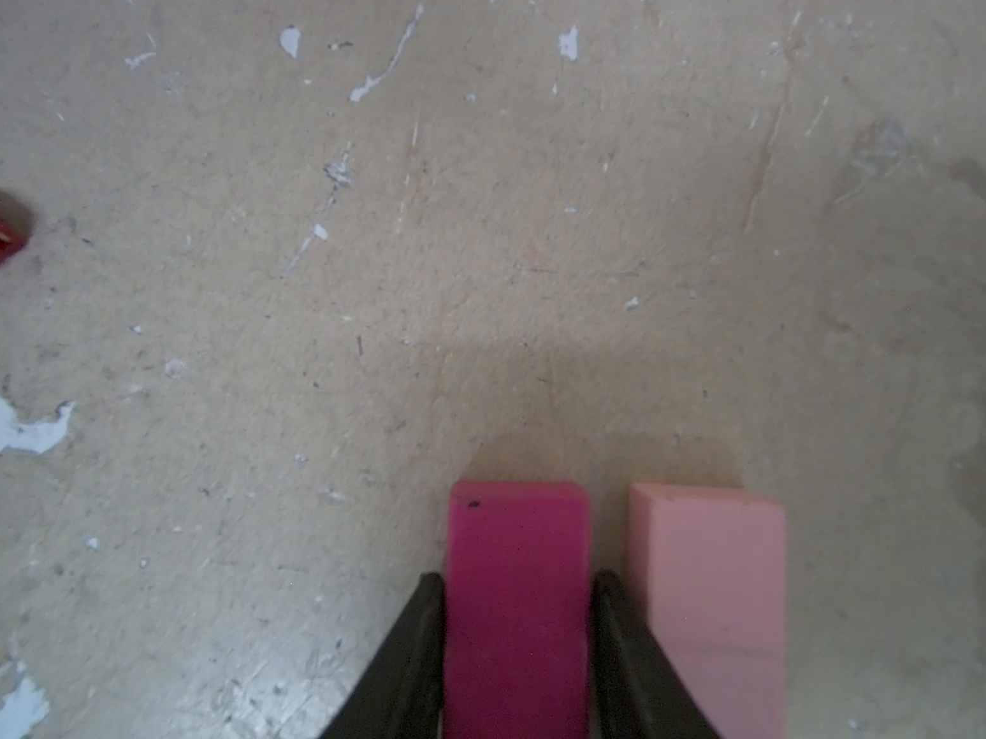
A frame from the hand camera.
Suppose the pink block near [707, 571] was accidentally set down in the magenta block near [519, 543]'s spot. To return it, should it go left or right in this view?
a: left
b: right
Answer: b
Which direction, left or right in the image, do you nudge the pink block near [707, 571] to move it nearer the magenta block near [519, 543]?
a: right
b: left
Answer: b
